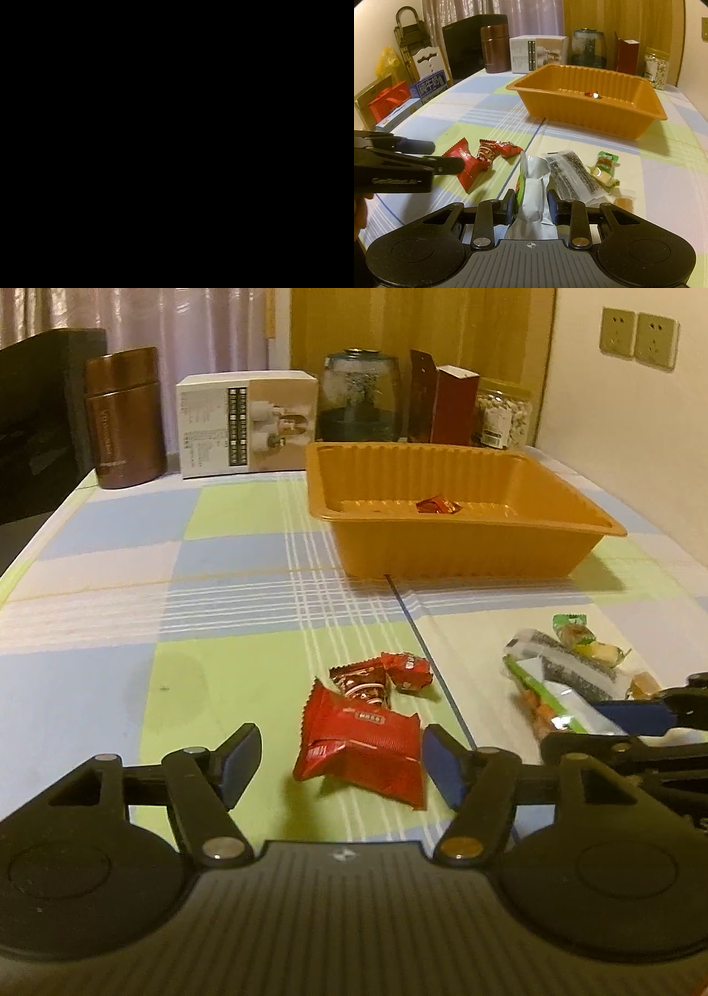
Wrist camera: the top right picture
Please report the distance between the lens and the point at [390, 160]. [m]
The point at [390, 160] sits about 0.089 m away.
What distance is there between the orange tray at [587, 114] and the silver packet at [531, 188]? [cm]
roughly 17.6 cm
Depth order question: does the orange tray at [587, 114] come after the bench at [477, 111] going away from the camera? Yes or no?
No.
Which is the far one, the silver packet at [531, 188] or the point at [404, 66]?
I'd go with the point at [404, 66].
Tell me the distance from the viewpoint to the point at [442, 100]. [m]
0.443 m.
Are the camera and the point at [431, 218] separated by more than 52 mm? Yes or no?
Yes.
